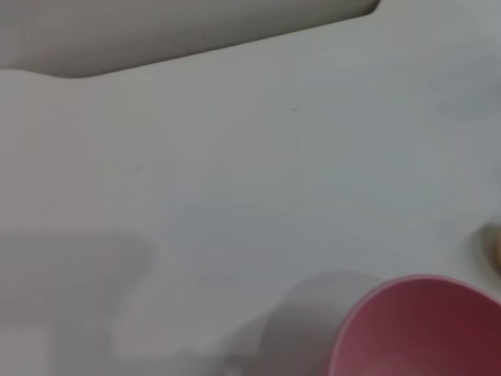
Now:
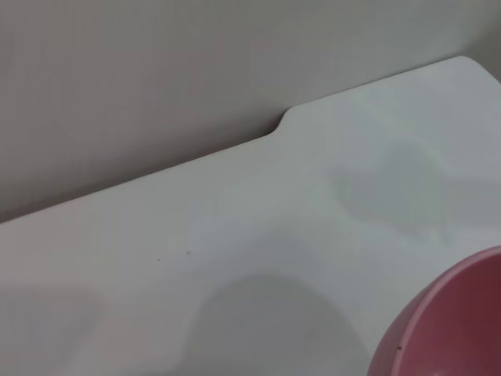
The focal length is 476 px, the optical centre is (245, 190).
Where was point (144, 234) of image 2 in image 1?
[257, 90]
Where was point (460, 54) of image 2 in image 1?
out of view
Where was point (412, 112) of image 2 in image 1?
out of view
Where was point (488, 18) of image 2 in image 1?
out of view
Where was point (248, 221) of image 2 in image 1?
[351, 89]
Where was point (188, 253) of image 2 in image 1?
[296, 109]
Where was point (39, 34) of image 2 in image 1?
out of view
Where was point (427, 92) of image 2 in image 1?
out of view
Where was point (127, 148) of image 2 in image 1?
[240, 12]
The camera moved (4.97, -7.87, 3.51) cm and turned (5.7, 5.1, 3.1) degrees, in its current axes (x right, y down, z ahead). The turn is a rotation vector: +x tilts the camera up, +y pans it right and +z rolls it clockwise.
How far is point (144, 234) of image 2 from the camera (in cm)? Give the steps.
Same point in image 1: (257, 90)
Lens distortion: small
Corrected for the turn = (257, 90) rotated by (-5.7, -5.1, -3.1) degrees = (211, 139)
Shift in y = 139 − 234 = -95 px
Pixels from centre = 139 − 190 = -51 px
Depth = (focal length × move down − pixels from centre × move ahead) / shift = (476 × (-7.87) − (-51) × 3.51) / (-95) = (-3746.12 − (-179.01)) / (-95) = -3567.11 / (-95) = 37.5 cm
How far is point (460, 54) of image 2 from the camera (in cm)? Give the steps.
Same point in image 1: out of view, so can't triangulate
Estimated depth ≈ 71.6 cm
